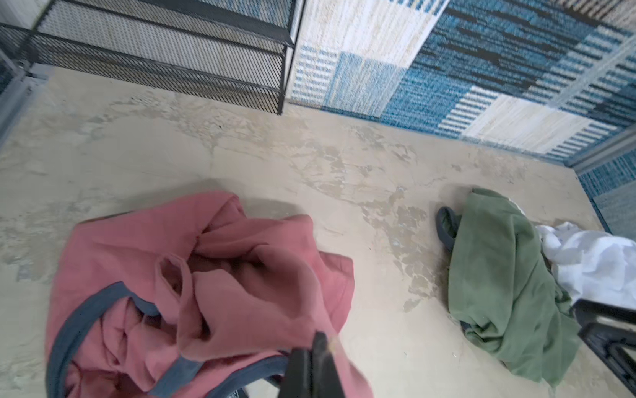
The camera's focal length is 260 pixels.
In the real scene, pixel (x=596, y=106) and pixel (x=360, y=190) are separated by 54 centimeters, point to point.
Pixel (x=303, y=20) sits 40 centimeters from the camera.
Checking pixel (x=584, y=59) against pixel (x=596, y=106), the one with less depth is pixel (x=584, y=59).
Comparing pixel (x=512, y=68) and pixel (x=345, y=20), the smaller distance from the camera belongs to pixel (x=345, y=20).
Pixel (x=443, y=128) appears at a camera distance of 60 centimeters.
